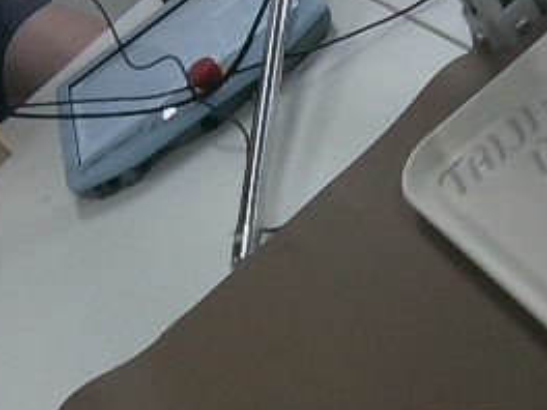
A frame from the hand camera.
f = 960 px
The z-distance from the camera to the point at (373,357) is 45.8 centimeters.
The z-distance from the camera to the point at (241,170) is 83.5 centimeters.
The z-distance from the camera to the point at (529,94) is 51.1 centimeters.
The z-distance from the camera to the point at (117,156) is 92.6 centimeters.
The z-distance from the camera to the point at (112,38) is 115.3 centimeters.
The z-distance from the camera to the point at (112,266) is 85.5 centimeters.
